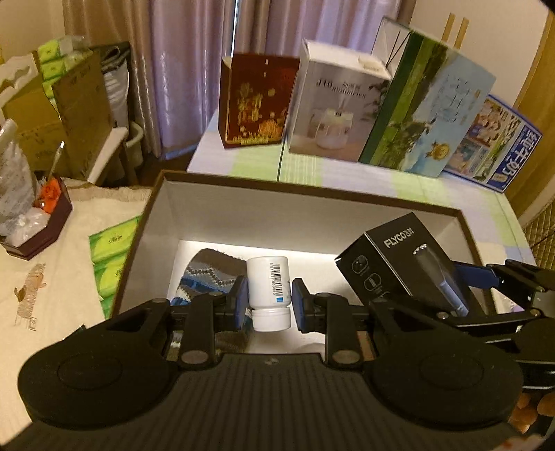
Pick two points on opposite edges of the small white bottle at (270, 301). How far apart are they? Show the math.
Actual span ≈ 4.4 cm
Endpoints: (267, 256), (272, 331)
Apparent span = √((272 - 267)² + (331 - 256)²) = 75 px
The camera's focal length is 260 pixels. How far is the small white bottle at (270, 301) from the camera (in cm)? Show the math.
Distance from the camera = focal length × actual span / apparent span = 260 × 4.4 / 75 = 15.3 cm
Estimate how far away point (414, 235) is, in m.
0.182
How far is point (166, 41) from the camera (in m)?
0.994
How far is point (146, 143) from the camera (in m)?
1.372
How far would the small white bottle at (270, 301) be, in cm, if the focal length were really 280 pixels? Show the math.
Distance from the camera = focal length × actual span / apparent span = 280 × 4.4 / 75 = 16.4 cm
